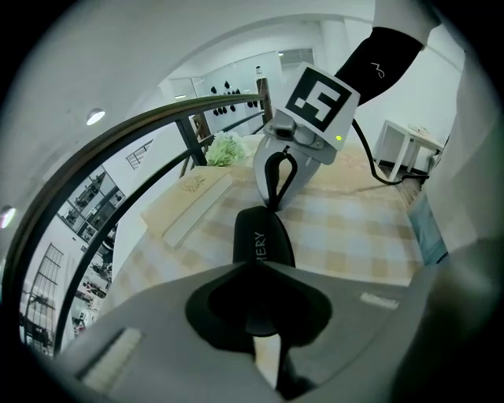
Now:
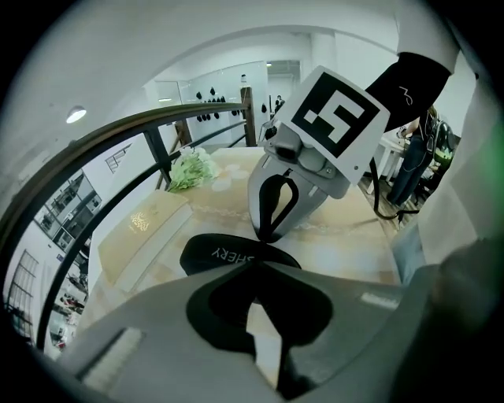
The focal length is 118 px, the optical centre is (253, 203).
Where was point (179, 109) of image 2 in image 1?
[205, 100]
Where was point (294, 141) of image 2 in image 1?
moved
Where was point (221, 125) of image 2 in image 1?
[238, 117]
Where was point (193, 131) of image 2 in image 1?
[211, 124]
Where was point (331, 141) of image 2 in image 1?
moved
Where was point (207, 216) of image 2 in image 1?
[246, 184]
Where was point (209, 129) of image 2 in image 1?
[227, 122]
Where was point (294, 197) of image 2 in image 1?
moved
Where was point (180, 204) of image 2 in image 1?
[224, 173]
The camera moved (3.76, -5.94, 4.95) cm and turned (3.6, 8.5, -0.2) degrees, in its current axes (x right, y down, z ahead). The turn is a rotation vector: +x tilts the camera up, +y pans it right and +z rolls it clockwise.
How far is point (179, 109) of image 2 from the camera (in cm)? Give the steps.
Match in image 1: (205, 100)
Lens distortion: too large to triangulate
Depth by eye ≈ 44.2 cm
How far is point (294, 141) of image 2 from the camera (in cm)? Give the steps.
Match in image 1: it moved, so can't triangulate
Depth by eye ≈ 9.3 cm
